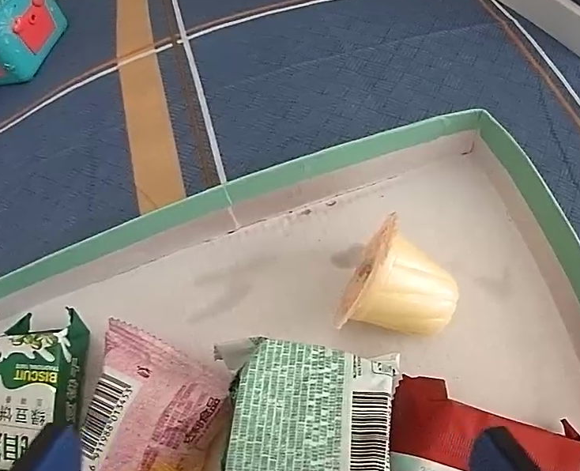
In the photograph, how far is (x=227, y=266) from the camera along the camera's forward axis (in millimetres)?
217

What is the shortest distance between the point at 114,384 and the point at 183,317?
2.04 inches

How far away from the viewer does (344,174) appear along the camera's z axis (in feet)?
0.70

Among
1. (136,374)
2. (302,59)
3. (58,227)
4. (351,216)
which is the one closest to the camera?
(136,374)

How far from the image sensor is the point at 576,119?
8.95 inches

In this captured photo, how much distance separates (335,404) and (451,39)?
22.3 cm

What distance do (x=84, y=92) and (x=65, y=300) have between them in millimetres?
144

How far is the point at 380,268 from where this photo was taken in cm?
16.3

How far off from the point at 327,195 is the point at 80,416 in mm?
150

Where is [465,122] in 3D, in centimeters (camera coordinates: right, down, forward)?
(7.9, -5.2, 20.5)

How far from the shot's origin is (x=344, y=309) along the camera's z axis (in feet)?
0.60

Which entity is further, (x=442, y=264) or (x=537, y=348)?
(x=442, y=264)

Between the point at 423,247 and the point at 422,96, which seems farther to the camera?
the point at 422,96

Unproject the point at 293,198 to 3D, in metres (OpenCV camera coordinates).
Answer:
(0.002, -0.017, 0.219)

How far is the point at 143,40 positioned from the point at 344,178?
0.597ft

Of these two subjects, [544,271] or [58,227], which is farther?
[58,227]

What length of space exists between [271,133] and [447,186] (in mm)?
92

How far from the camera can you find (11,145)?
0.924 feet

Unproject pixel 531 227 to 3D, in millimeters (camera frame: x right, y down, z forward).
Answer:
(106, -6, 194)

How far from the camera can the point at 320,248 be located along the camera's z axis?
214 millimetres

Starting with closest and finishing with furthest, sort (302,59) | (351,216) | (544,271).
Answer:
(544,271), (351,216), (302,59)

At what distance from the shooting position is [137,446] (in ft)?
0.49

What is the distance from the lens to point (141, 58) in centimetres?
29.0
